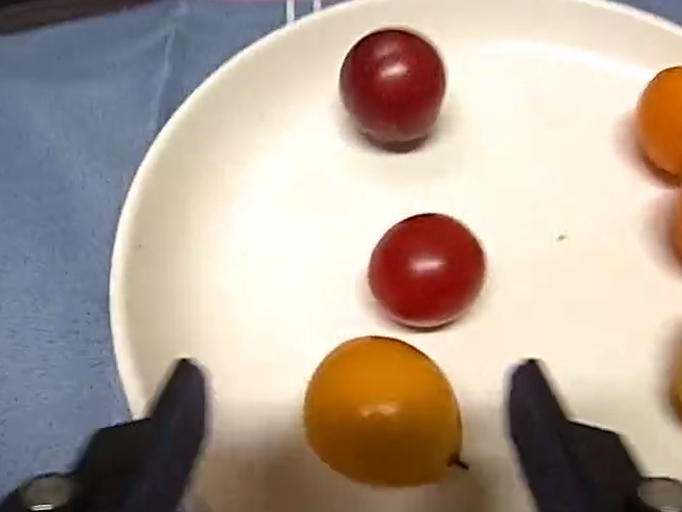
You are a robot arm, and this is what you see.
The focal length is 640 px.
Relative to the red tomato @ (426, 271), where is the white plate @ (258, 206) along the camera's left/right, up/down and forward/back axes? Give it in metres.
0.051 metres to the left; 0.017 metres up; 0.042 metres forward

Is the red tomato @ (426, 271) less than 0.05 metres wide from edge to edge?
yes

